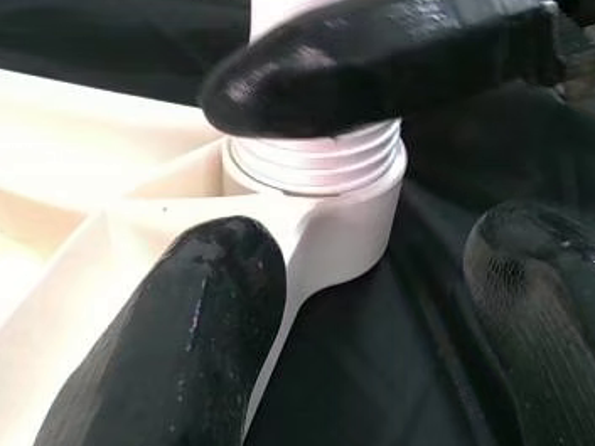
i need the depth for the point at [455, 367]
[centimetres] Around 21.0 cm.
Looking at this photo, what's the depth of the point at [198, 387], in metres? I'd say 0.064 m.
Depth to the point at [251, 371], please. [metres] Maybe 0.083 m.
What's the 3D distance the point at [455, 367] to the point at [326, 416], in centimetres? Around 4.4 cm, point to point.
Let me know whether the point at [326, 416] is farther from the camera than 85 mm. yes
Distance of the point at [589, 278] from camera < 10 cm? yes
